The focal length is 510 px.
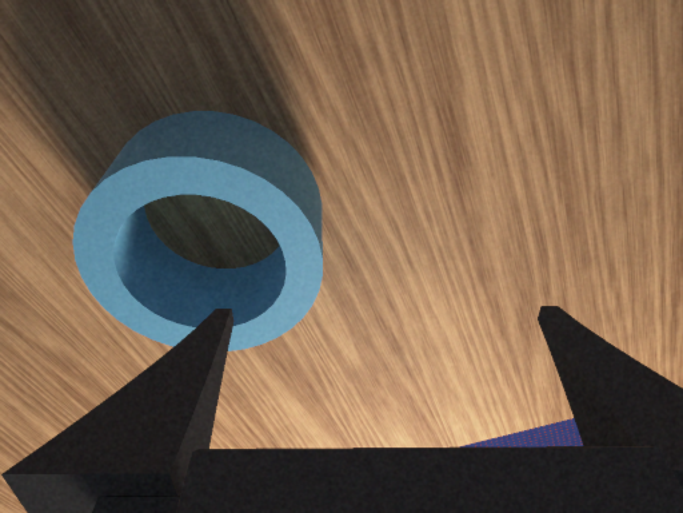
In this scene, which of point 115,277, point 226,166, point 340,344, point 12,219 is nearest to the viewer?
point 226,166

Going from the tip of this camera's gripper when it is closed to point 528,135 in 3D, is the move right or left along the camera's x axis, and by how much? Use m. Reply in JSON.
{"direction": "right", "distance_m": 0.081}

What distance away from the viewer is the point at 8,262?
283 mm

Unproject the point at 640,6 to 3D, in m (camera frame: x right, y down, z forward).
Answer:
(0.127, -0.106, 0.216)

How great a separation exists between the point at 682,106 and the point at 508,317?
147 millimetres

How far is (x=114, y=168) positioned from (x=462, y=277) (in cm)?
19.5

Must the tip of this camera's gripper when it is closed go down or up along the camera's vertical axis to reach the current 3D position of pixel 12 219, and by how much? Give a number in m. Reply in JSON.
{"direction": "up", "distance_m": 0.033}

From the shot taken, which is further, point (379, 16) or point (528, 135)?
point (528, 135)

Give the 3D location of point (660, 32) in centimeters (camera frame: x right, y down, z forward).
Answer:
(13.9, -9.8, 22.2)

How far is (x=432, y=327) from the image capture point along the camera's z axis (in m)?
0.325

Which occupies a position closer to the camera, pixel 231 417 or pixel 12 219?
pixel 12 219

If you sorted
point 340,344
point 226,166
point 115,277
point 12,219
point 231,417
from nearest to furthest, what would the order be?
point 226,166
point 115,277
point 12,219
point 340,344
point 231,417

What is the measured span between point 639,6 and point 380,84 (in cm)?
11.3

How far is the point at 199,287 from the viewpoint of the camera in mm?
274

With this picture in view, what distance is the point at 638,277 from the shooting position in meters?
0.306

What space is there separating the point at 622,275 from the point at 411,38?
7.61 inches

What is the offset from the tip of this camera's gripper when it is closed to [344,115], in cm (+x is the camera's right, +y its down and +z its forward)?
(-0.9, -8.0, 11.5)

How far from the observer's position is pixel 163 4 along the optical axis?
209mm

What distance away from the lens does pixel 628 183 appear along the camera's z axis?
26.7 cm

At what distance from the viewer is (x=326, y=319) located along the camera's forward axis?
12.51 inches

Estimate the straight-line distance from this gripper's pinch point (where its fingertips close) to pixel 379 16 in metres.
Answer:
0.146

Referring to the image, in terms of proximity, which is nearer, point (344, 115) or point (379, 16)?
point (379, 16)

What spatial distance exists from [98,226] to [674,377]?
0.384 metres

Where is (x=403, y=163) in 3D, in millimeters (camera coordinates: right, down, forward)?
(31, -46, 256)

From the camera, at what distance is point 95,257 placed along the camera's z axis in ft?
0.736

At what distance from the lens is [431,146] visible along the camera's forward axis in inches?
9.86

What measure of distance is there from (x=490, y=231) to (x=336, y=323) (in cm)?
10.9
